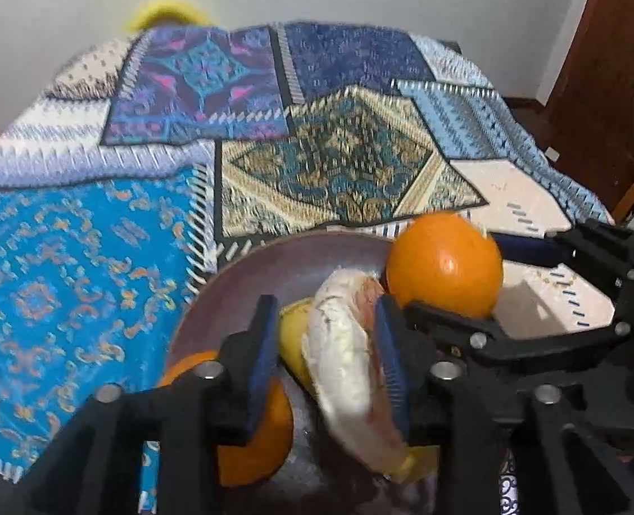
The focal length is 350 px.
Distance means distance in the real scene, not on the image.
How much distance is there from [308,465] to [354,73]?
15.32 inches

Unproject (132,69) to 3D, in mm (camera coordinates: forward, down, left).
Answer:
(318, -210, 219)

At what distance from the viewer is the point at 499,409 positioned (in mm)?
68

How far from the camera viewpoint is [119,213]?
0.799 feet

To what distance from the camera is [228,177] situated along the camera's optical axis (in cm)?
28.4

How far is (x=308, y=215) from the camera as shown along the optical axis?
0.874ft

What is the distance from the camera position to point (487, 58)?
1.385 meters

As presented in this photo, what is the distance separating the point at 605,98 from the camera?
1.220 meters

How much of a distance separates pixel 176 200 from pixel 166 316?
103 millimetres

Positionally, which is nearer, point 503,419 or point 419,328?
point 503,419

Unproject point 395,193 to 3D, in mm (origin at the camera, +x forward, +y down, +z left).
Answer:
(293, -56, -69)

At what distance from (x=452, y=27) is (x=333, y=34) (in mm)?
1167

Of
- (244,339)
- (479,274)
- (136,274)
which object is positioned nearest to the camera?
(244,339)

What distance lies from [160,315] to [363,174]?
7.94 inches

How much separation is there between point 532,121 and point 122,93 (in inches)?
82.78

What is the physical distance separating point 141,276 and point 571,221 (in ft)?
1.265

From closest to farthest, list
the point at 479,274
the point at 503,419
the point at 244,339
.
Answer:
the point at 503,419
the point at 244,339
the point at 479,274

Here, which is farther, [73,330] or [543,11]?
[543,11]

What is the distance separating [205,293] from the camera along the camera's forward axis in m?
0.192

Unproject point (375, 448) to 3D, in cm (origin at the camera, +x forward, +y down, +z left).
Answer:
(10.2, 6.5, -1.9)

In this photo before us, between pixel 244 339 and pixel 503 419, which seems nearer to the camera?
pixel 503 419

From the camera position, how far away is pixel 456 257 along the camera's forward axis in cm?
15.7

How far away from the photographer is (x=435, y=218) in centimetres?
17.4
